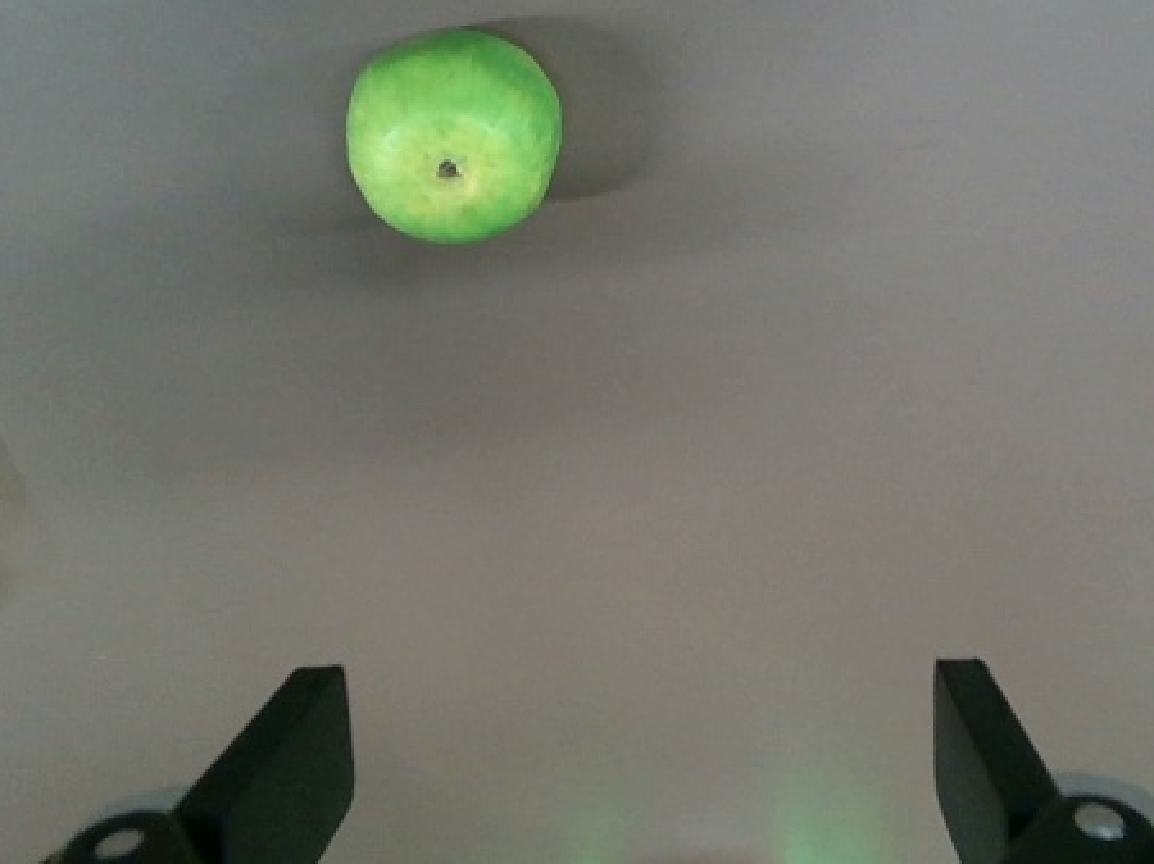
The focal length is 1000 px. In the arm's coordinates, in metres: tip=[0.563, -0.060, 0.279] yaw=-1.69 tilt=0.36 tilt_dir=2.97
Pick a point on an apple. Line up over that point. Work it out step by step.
Apple: at (455, 111)
Where the gripper would land: (687, 153)
Offset right in the image ≈ -0.078 m
Offset up in the image ≈ 0.037 m
Image right, in the arm's axes = (cos(yaw), sin(yaw)) = (cos(-1.69), sin(-1.69)) = (-0.119, -0.993)
Image up, in the arm's axes = (-sin(yaw), cos(yaw)) = (0.993, -0.119)
Move = offset right * image right + offset up * image up = -0.078 * (-0.119, -0.993) + 0.037 * (0.993, -0.119) = (0.046, 0.073) m
Goal = tip + move = (0.563, -0.060) + (0.046, 0.073) = (0.609, 0.013) m
Length of the move = sqrt(0.046^2 + 0.073^2) = 0.086 m
Lined up to begin with (within 0.02 m)? 0.086 >= 0.02, so no
